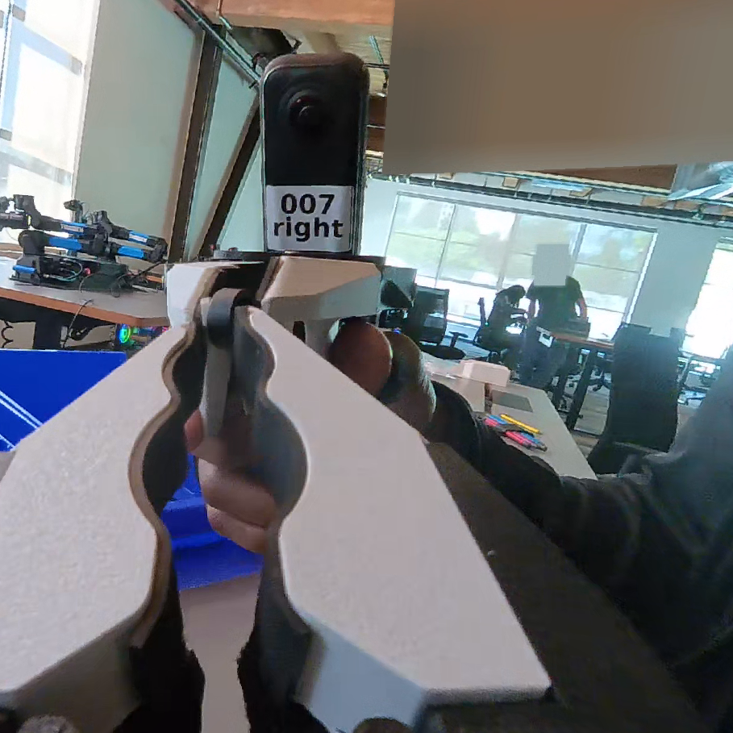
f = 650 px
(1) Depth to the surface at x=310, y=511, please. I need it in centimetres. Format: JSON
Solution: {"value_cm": 8.4}
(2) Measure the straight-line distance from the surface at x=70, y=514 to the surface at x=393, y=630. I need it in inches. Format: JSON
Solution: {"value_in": 1.6}
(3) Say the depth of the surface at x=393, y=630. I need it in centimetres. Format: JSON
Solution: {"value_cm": 7.1}
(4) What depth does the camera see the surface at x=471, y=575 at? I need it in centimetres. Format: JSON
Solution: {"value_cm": 8.0}
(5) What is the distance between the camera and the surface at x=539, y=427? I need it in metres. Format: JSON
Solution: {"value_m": 1.535}
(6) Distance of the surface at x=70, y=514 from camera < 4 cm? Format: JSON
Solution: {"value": false}
